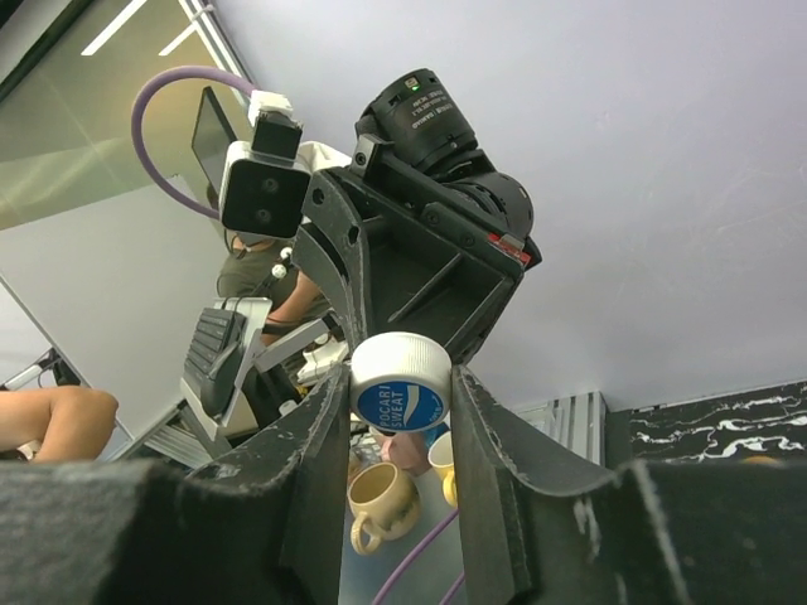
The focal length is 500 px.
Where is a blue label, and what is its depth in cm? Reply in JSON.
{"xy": [394, 406], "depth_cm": 13.8}
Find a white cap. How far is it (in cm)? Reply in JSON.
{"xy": [399, 368], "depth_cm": 13.2}
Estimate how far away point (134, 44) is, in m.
2.51
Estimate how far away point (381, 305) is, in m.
0.19
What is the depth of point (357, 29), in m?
0.68
